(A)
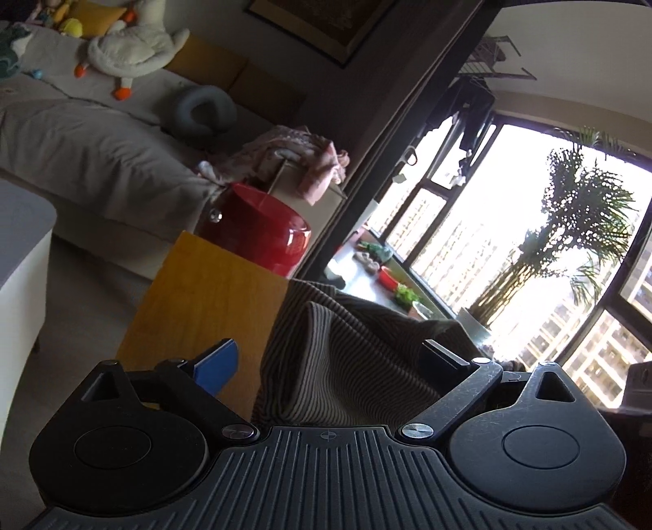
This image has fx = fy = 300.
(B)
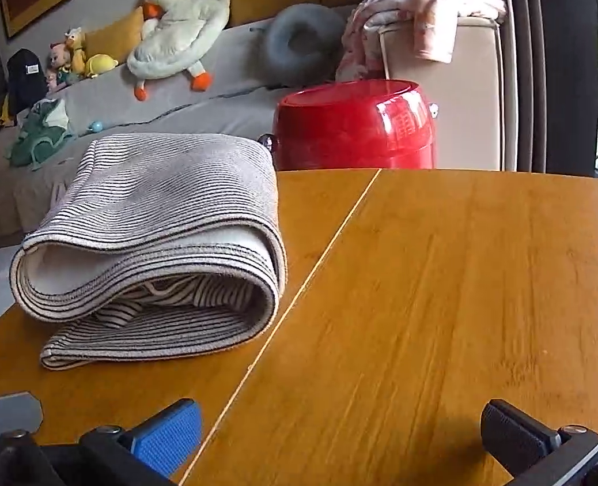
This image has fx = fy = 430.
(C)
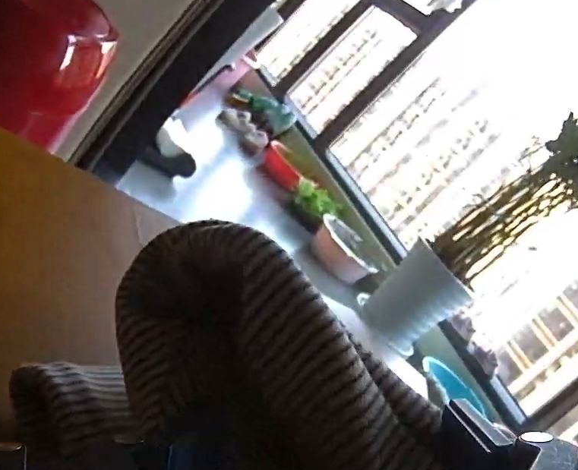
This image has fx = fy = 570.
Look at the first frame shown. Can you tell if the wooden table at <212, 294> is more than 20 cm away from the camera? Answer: Yes
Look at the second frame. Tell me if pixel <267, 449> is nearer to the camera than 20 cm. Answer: Yes
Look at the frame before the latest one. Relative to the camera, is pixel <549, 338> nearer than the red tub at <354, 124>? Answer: Yes
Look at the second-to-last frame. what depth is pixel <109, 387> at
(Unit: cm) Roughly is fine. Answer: About 20 cm from the camera.
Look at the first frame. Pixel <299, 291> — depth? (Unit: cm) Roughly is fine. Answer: Depth: 18 cm.
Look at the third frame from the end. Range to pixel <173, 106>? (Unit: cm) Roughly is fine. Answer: Looks like 110 cm.
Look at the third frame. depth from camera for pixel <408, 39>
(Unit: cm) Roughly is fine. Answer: That's 311 cm.
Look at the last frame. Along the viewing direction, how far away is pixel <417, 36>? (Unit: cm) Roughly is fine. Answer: I'd say 305 cm.
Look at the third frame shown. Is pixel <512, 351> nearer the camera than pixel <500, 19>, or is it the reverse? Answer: Pixel <512, 351> is nearer the lens.
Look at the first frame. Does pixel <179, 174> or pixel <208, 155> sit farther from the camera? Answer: The farther one is pixel <208, 155>.
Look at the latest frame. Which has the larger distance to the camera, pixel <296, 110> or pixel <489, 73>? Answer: Pixel <296, 110> is farther.
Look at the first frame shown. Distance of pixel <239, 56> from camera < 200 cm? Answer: Yes
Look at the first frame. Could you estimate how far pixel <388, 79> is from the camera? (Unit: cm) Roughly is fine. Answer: 112 cm from the camera.
